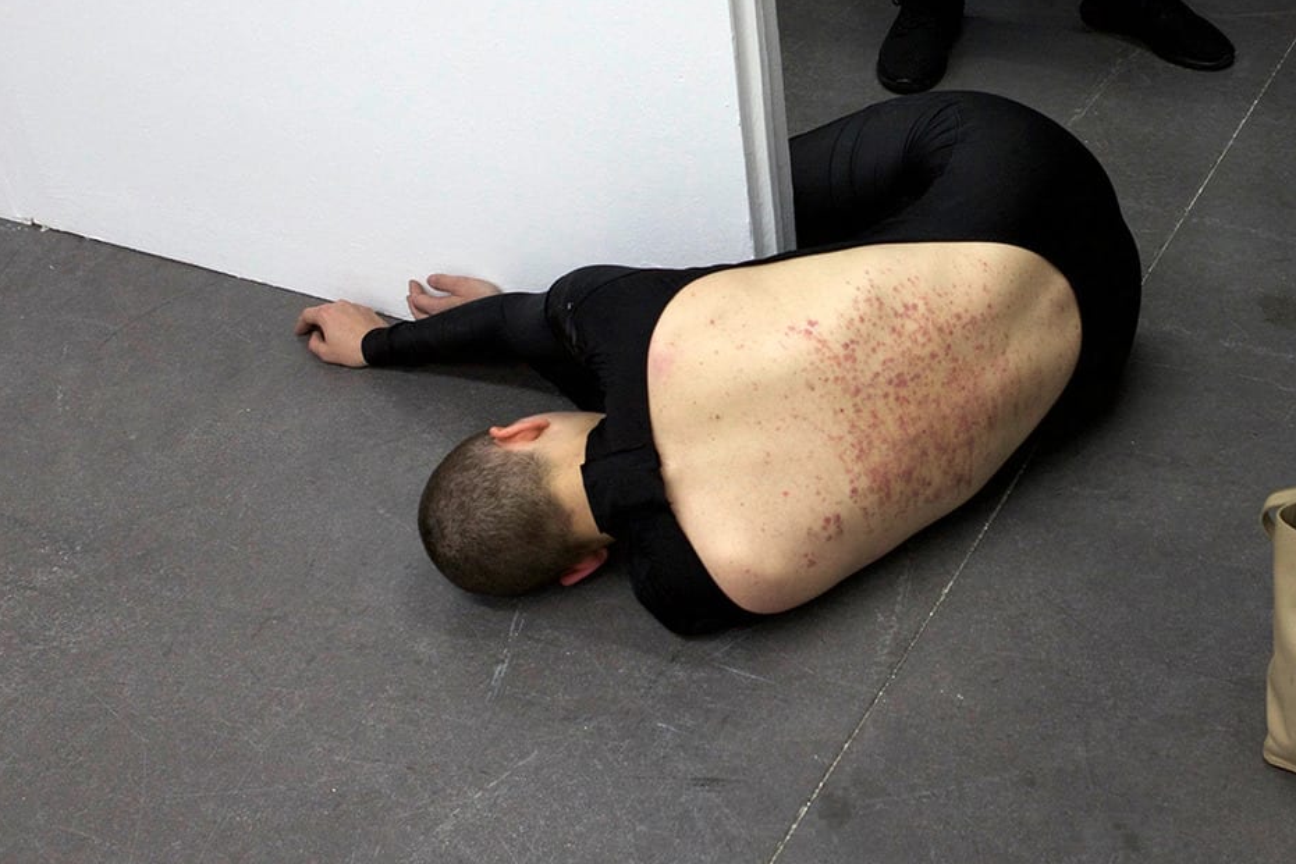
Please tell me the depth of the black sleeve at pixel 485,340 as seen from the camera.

2.30 m

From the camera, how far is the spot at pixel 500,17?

2.22 m

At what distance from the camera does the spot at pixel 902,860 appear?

1.82 m

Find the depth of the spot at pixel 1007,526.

2.14 m

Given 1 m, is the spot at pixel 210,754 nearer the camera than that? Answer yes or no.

No

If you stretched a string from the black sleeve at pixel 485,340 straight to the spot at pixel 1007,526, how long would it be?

0.59 m

